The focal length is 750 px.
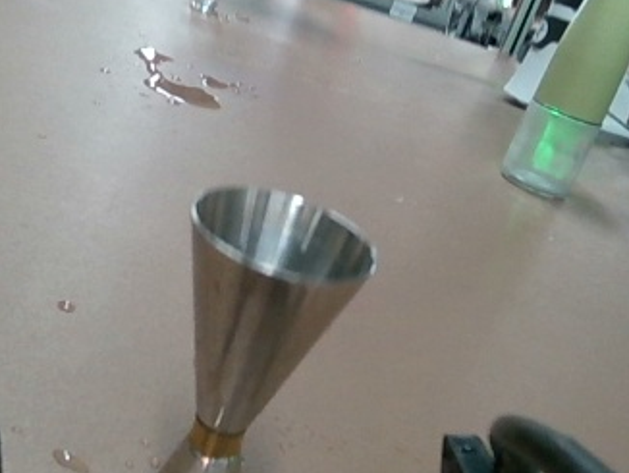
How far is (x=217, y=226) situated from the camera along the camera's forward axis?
18.8 centimetres

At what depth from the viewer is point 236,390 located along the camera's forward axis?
0.186 m

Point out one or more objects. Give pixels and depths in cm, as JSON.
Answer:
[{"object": "metal jigger", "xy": [242, 402], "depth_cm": 19.0}]

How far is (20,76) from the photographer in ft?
1.888

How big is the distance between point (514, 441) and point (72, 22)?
766 mm

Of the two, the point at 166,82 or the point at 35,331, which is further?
the point at 166,82

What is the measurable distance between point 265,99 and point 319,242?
1.905ft

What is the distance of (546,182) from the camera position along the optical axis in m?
0.766

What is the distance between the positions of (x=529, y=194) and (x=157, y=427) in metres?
0.561

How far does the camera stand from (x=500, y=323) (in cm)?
46.4

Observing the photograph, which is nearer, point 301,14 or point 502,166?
point 502,166

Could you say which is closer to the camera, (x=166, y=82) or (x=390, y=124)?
(x=166, y=82)

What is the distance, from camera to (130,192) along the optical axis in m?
0.457

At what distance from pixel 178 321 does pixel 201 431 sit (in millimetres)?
149

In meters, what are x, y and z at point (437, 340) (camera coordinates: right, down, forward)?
(0.066, 0.056, 0.417)

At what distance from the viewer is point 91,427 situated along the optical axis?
270 millimetres

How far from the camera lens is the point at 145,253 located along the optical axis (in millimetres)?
394

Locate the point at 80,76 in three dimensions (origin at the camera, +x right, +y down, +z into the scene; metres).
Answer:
(-0.203, -0.138, 0.626)
